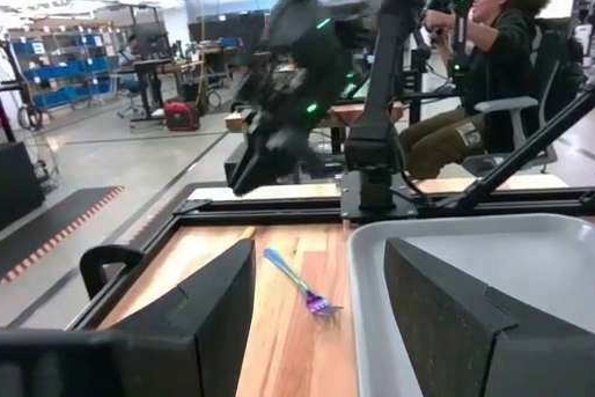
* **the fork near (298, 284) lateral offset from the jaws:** Left 2 mm
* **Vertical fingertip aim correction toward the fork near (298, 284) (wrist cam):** Down
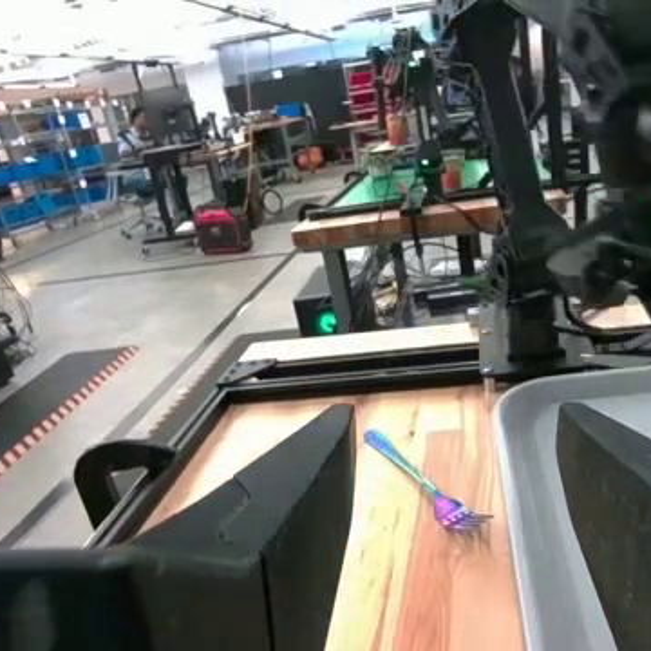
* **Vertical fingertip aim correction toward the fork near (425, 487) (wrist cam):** Down
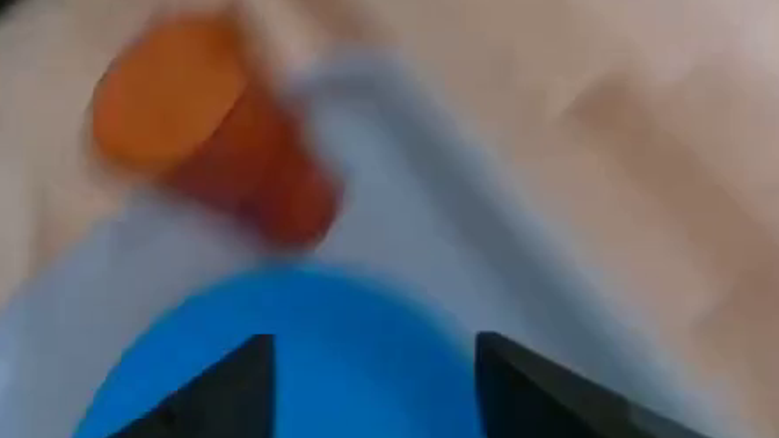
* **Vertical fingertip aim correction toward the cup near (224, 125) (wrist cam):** Up
